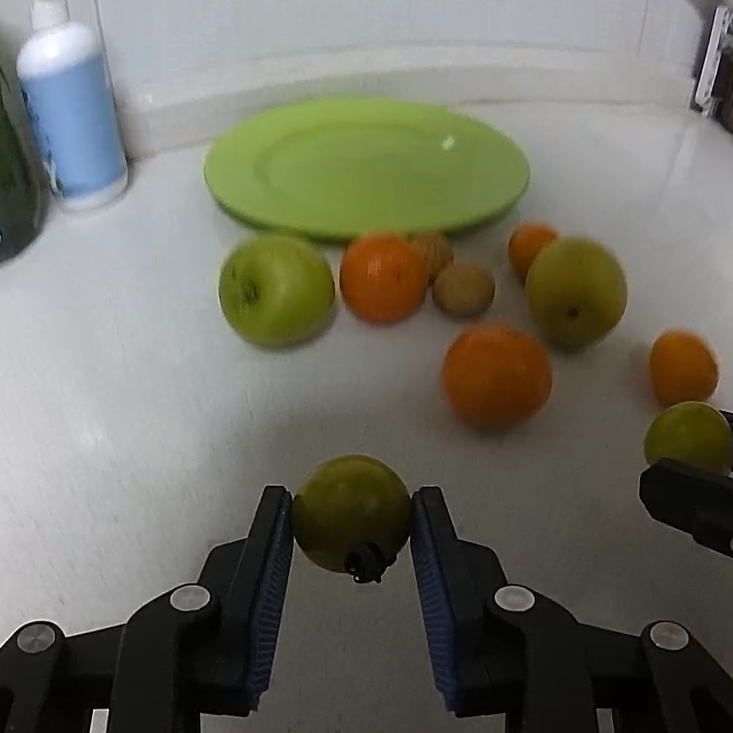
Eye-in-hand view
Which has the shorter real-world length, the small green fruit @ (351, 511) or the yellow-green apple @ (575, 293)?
The small green fruit
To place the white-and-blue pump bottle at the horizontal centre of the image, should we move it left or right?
Right
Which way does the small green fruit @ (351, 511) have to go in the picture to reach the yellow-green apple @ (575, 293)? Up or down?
Up
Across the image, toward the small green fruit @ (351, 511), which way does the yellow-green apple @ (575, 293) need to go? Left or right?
Left
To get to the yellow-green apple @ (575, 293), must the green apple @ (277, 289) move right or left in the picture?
Right
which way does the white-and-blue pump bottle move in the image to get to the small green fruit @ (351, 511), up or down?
Down
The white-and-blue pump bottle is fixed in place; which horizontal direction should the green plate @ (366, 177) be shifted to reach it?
Left
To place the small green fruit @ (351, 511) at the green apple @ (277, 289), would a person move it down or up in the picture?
Up
